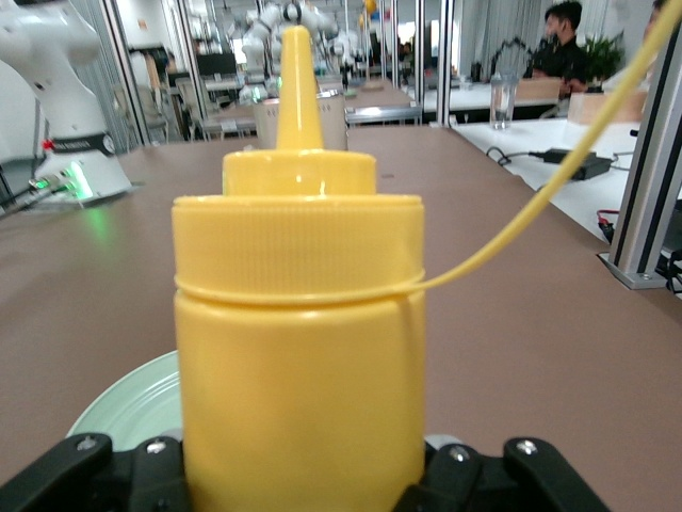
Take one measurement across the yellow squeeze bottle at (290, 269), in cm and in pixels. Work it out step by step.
Actual span ≈ 5.4 cm
Edges: (177, 271), (422, 268)
Apparent span = sqrt((422 - 177)^2 + (271 - 268)^2) = 245 px
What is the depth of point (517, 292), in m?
0.501
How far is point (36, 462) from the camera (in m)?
0.092
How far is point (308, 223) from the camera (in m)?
0.077
